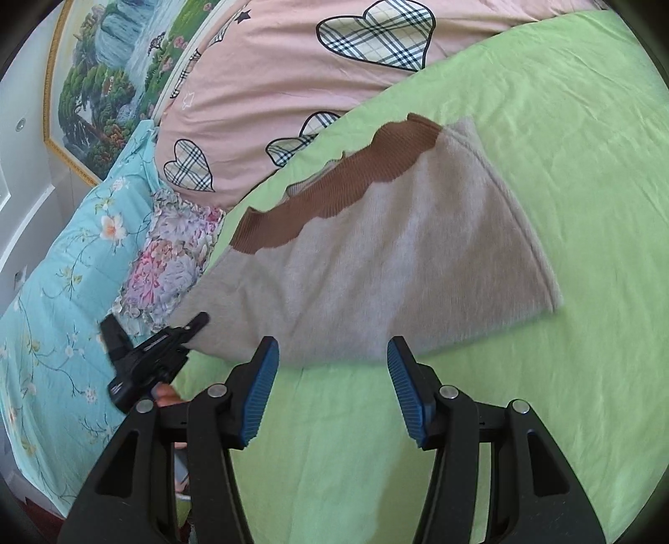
Of the spot at pixel (357, 419) and the spot at pixel (417, 455), the one in front from the camera's view is the spot at pixel (417, 455).
The camera sees the spot at pixel (269, 420) at a depth of 0.238 metres.
The distance between the lens and the spot at pixel (339, 104) is 0.427 metres.
Of the spot at pixel (299, 437) and the spot at pixel (407, 493), the one with the larger depth is the spot at pixel (299, 437).
Measured from the camera, the spot at pixel (478, 210) is 0.164 metres away.
The 3D distance between the spot at pixel (269, 420) and the spot at pixel (357, 419) comes to 0.109 metres.
